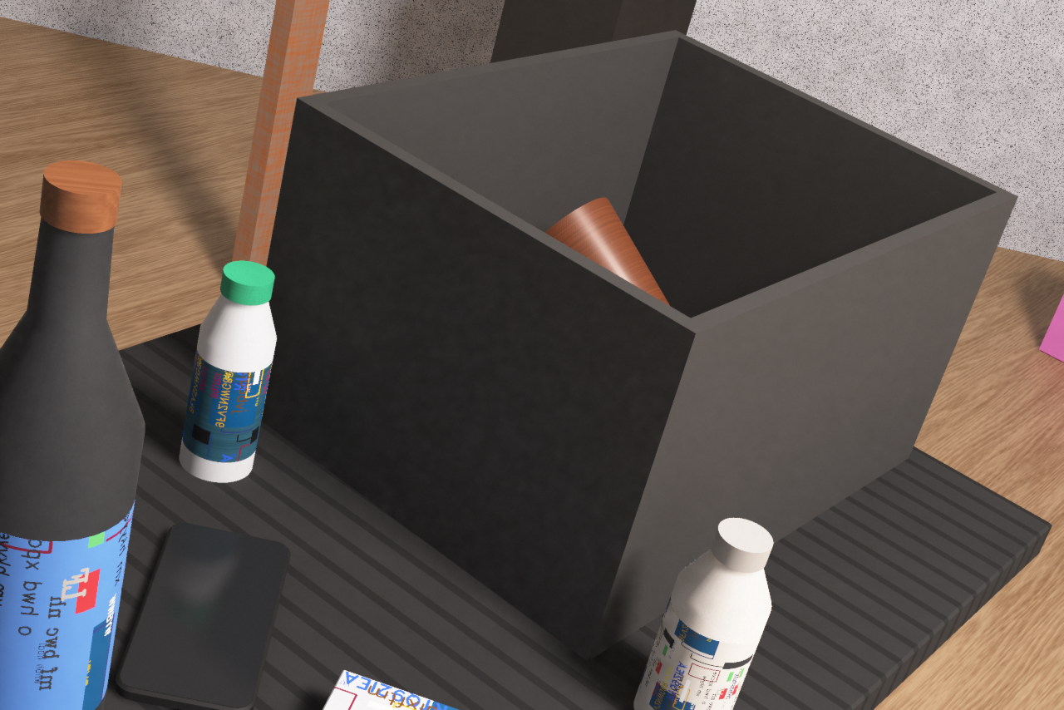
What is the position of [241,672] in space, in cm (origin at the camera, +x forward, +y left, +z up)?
(86.6, 15.1, -16.5)

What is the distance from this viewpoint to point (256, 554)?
0.95 meters

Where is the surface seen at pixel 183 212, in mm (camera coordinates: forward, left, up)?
(2950, 617, 252)

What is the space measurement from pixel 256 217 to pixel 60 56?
1.00 m

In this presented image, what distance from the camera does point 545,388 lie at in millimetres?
922

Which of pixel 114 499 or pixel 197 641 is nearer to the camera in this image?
pixel 114 499

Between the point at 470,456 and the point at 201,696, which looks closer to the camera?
the point at 201,696

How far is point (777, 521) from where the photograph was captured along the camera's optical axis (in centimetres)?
109.0

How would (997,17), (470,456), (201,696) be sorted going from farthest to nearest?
(997,17) > (470,456) > (201,696)

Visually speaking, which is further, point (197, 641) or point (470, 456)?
point (470, 456)

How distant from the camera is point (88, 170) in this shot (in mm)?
662

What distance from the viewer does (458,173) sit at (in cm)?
113.6

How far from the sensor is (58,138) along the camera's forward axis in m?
3.09

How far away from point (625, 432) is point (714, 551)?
0.260ft

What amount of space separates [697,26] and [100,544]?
2951mm

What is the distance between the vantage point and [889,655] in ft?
3.37

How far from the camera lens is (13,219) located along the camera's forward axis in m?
2.78

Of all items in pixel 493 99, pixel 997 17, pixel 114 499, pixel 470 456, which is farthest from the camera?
pixel 997 17

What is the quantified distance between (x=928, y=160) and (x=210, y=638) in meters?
0.60

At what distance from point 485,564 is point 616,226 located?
0.981 feet

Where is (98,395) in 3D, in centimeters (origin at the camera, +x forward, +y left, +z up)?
(68.5, 17.8, -1.7)

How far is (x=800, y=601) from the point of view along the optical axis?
1055 mm

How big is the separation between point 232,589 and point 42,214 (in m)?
0.33
